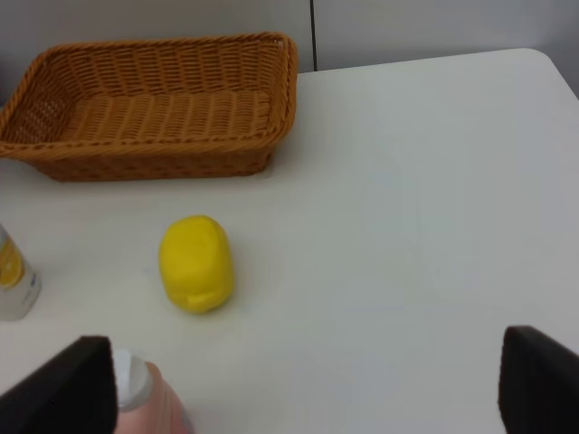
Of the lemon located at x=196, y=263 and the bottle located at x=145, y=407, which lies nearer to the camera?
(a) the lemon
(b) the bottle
b

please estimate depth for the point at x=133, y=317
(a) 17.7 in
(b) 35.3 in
a

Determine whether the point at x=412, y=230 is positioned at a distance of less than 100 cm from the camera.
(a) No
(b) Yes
b

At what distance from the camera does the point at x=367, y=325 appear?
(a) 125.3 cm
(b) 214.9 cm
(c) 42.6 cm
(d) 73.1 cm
c

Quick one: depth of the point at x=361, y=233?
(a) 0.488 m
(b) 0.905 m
a

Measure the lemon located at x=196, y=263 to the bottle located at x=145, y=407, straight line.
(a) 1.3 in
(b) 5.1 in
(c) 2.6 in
b

